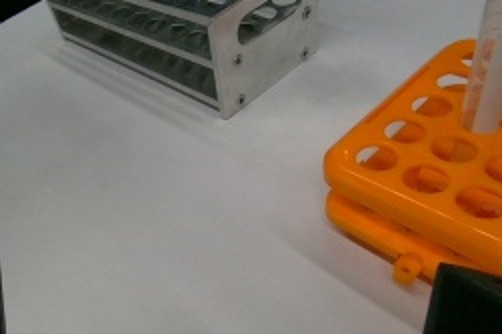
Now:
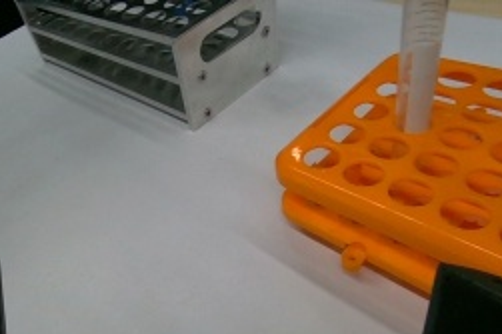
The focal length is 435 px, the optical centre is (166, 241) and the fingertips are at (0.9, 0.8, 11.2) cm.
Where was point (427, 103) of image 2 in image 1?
out of view
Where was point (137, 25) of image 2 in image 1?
[169, 2]
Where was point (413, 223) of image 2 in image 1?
[483, 236]
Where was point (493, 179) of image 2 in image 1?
out of view
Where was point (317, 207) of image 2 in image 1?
[366, 210]
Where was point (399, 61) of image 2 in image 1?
[472, 51]
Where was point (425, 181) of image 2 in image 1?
[498, 189]
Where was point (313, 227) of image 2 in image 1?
[359, 231]
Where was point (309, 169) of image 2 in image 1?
[363, 170]
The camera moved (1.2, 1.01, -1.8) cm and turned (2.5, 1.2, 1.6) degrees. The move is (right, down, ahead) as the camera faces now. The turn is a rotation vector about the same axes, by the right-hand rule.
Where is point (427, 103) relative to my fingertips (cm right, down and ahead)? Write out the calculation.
Same point in image 1: out of view, so can't triangulate
Depth by eye ≈ 20.3 cm
Right of the camera = (x − centre x) × depth / focal length = (427 − 166) × 20.3 / 435 = 12.2 cm
Down from the camera = (y − centre y) × depth / focal length = (103 − 241) × 20.3 / 435 = -6.4 cm
From the fingertips = (right, down, depth) − fingertips = (12.2, -6.4, 20.3) − (0.9, 0.8, 11.2) = (11.3, -7.2, 9.1) cm
If I closed now, would that point be between the fingertips? no
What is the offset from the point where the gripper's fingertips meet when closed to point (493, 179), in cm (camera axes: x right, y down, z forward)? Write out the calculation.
Same point in image 1: out of view, so can't triangulate
Depth by eye ≈ 18.8 cm
Right of the camera ≈ 14.3 cm
Down from the camera ≈ -2.7 cm
From the fingertips = (right, down, depth) − fingertips = (14.3, -2.7, 18.8) − (0.9, 0.8, 11.2) = (13.4, -3.5, 7.6) cm
If I closed now, would that point be between the fingertips? no
